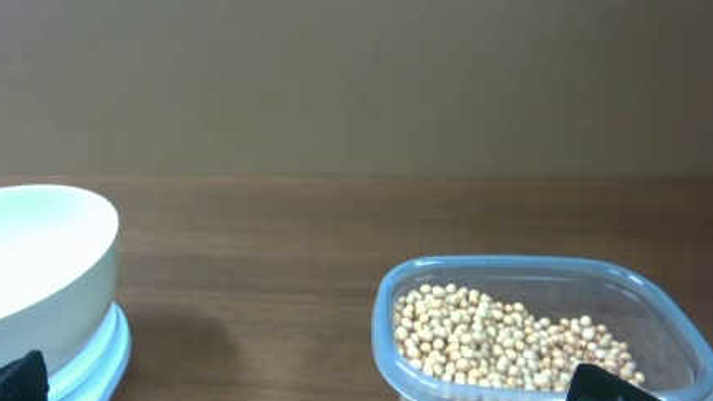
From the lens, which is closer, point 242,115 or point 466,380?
point 466,380

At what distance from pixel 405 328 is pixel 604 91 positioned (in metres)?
0.425

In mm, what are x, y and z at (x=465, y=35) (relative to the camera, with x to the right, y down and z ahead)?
(111, -171, 566)

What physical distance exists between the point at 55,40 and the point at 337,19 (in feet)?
1.042

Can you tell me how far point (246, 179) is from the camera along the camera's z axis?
624 mm

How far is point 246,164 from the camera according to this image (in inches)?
25.09

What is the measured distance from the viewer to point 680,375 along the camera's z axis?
0.280 m

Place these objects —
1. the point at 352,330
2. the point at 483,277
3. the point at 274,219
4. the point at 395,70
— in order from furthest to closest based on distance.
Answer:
the point at 395,70
the point at 274,219
the point at 352,330
the point at 483,277

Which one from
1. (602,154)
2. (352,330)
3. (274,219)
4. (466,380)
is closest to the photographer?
(466,380)

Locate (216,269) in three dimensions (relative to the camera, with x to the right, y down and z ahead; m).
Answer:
(-0.122, 0.060, 0.459)

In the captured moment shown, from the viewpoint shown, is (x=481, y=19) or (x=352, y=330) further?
(x=481, y=19)

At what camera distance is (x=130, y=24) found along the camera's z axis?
56.1 centimetres

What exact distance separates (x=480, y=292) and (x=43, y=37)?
0.539m

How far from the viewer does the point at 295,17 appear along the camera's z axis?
55.8 cm

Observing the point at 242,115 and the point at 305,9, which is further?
the point at 242,115

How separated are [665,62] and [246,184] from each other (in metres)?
0.463

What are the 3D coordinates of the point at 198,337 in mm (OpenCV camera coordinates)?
(-115, 99, 380)

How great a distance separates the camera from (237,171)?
64.1 cm

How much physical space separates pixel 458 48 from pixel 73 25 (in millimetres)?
419

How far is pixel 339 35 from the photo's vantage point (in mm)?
567

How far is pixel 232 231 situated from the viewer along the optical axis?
0.519 metres

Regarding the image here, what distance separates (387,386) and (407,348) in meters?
0.077

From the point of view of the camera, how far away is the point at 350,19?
1.833 feet
